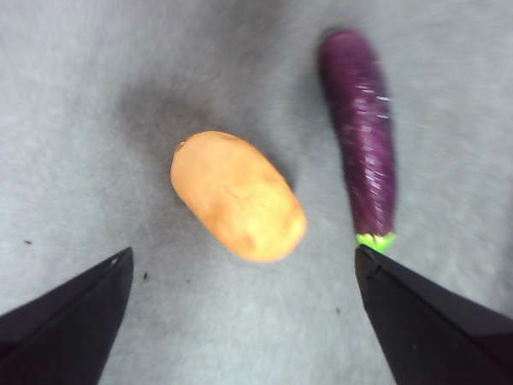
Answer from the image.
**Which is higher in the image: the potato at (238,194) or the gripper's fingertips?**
The potato at (238,194) is higher in the image.

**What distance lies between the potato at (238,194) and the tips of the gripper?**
8.8 cm, roughly.

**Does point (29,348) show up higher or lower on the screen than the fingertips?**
Point (29,348) is lower in the photo.

